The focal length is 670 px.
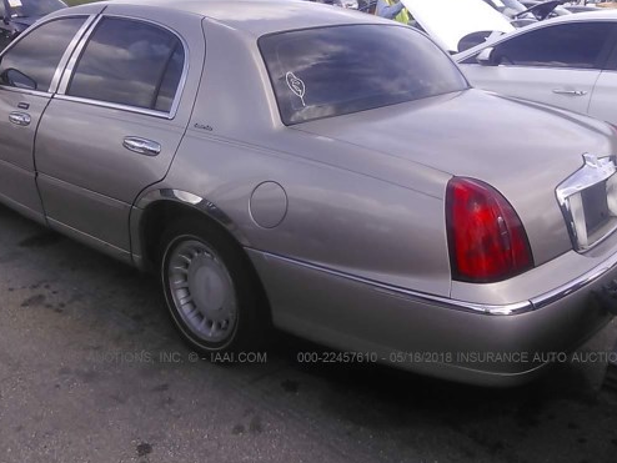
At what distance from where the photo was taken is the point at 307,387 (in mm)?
2959

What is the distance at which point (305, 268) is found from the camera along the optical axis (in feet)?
8.26

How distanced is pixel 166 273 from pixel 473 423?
5.02ft

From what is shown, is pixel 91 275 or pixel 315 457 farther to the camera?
pixel 91 275

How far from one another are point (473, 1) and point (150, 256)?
7.15m

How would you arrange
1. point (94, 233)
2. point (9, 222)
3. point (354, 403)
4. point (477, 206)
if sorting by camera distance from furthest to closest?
point (9, 222) → point (94, 233) → point (354, 403) → point (477, 206)

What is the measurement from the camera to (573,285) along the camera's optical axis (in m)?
2.41

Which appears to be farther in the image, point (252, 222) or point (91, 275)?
point (91, 275)

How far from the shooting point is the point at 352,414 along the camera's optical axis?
9.06 feet

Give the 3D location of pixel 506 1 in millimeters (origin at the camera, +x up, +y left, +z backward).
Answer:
(6875, -5917, -19925)

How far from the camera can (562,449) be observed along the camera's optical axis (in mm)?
2580

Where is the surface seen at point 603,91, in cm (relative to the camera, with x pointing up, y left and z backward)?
(108, -227, -518)

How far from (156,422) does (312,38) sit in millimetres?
1874

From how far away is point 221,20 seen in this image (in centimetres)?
311

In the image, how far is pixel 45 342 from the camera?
10.7 feet

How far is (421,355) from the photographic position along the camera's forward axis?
2.39 m

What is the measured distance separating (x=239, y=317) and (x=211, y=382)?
0.36m

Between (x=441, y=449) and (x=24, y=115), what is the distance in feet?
9.55

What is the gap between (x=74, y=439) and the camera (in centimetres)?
258

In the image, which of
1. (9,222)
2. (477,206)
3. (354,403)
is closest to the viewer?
(477,206)

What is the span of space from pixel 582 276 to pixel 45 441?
2.11 m

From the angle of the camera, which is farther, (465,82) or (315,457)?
(465,82)

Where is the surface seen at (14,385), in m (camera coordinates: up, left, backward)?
(-0.67, 1.29, -2.91)
